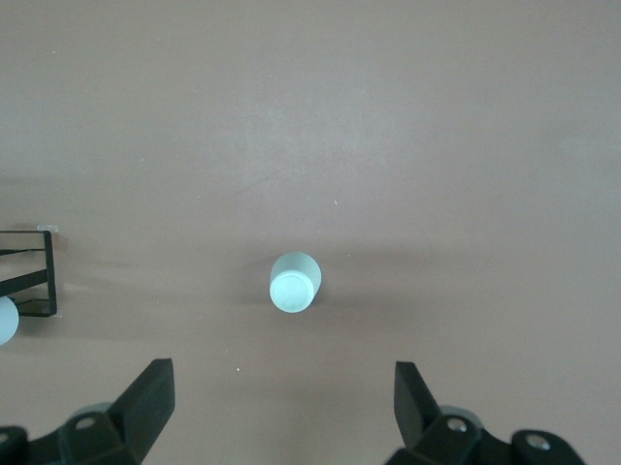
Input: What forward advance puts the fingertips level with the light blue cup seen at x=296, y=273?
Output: About 311mm.
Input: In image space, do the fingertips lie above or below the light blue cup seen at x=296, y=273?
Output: Below.
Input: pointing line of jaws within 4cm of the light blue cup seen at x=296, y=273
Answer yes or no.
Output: Yes.
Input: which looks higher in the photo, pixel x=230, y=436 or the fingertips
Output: The fingertips.
